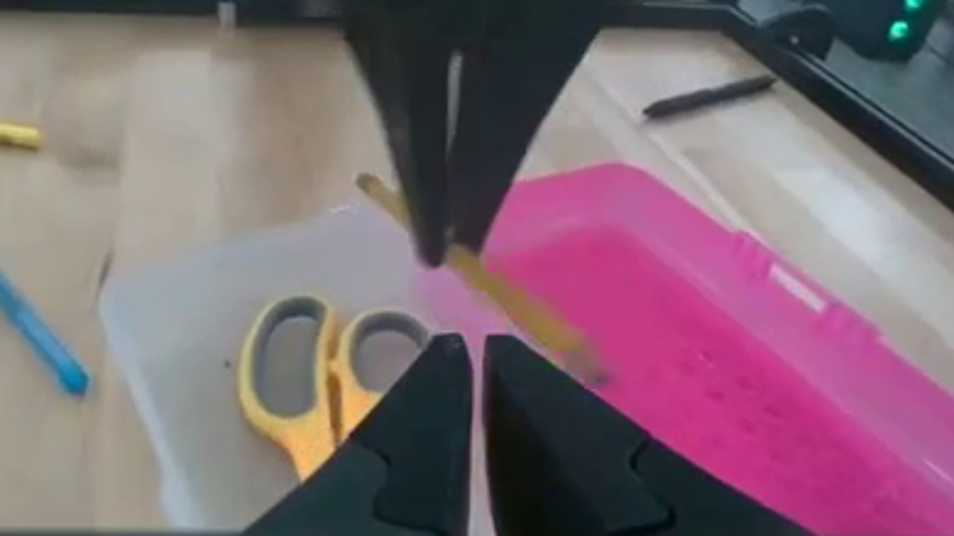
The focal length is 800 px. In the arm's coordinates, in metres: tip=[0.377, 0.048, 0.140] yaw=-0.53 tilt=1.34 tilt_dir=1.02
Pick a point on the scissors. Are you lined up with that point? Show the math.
Scissors: at (314, 429)
Spot straight below the gripper: below the picture
Offset right in the picture ≈ -0.031 m
Offset up in the picture ≈ 0.110 m
Picture right, in the arm's axes = (cos(yaw), sin(yaw)) = (cos(-0.53), sin(-0.53)) = (0.863, -0.506)
Picture up, in the arm's axes = (-sin(yaw), cos(yaw)) = (0.506, 0.863)
Move = offset right × picture right + offset up × picture up = -0.031 × (0.863, -0.506) + 0.110 × (0.506, 0.863) = (0.029, 0.111) m
New position = tip + move = (0.377, 0.048) + (0.029, 0.111) = (0.406, 0.159) m
Length of the move = √(0.029² + 0.111²) = 0.115 m
Lined up (within 0.02 m)? 0.115 ≥ 0.02, so no
